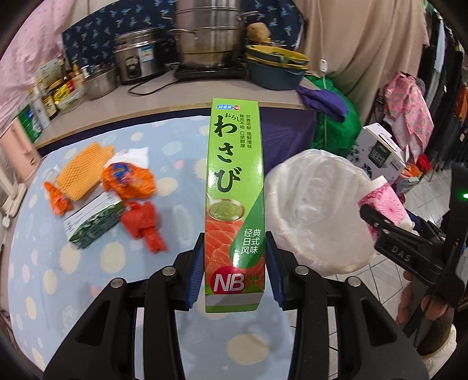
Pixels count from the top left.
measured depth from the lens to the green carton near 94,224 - 21.8 cm.
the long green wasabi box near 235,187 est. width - 3.8 cm.
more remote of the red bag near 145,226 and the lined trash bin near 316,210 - The lined trash bin.
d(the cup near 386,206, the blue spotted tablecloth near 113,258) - 38.7 cm.
